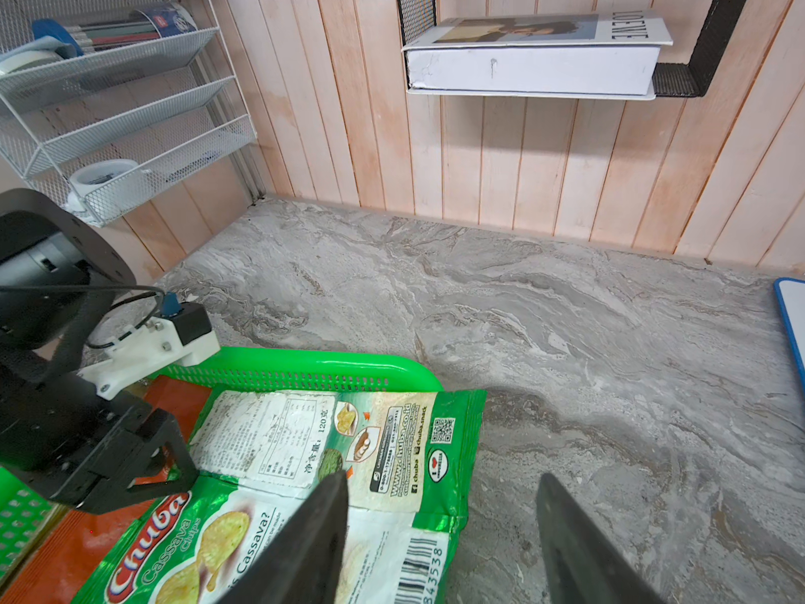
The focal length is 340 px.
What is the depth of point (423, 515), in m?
0.25
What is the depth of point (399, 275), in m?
0.58
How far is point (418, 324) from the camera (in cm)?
49.5
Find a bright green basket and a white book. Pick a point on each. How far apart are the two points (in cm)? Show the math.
Bright green basket: at (257, 370), depth ≈ 35.4 cm
White book: at (536, 55), depth ≈ 34.8 cm
Gap in the image plane ≈ 42.0 cm
Depth gap = 35.4 − 34.8 = 0.6 cm
Straight-line distance = √(gap in the image plane² + depth gap²) = √(42.0² + 0.6²) = 42.0 cm
